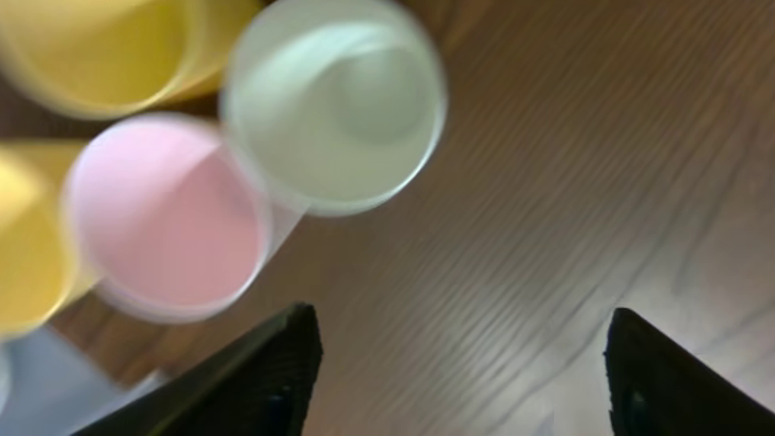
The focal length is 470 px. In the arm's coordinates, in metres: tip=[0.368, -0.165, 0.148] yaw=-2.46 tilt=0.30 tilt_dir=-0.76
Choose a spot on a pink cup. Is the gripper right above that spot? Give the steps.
Pink cup: at (167, 211)
Spot straight below the gripper: (469, 199)
Gap right in the image ≈ -0.121 m
Gap up in the image ≈ 0.005 m (measured parallel to the ground, though from here the point appears below the landing spot)
Image right, in the arm's axes = (cos(yaw), sin(yaw)) = (cos(-2.46), sin(-2.46)) = (-0.777, -0.630)
Image up, in the arm's axes = (-sin(yaw), cos(yaw)) = (0.630, -0.777)
Move = gap right · image right + gap up · image up = -0.121 · (-0.777, -0.630) + 0.005 · (0.630, -0.777) = (0.097, 0.072) m
Goal = tip + move = (0.368, -0.165) + (0.097, 0.072) = (0.465, -0.093) m
Length of the move = √(0.097² + 0.072²) = 0.121 m
Lined up (within 0.02 m)? 0.121 ≥ 0.02, so no
